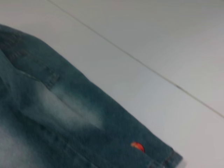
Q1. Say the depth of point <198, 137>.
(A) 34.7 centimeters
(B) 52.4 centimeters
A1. A

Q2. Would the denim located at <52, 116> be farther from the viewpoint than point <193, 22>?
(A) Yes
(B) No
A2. B

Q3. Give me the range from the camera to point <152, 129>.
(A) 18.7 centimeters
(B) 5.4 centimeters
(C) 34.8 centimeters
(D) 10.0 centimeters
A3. C

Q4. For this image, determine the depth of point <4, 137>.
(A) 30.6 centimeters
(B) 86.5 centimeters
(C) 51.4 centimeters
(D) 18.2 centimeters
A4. A

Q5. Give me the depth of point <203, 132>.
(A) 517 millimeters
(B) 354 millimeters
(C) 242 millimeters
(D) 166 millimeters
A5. B

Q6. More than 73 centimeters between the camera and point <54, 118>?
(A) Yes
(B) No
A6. B

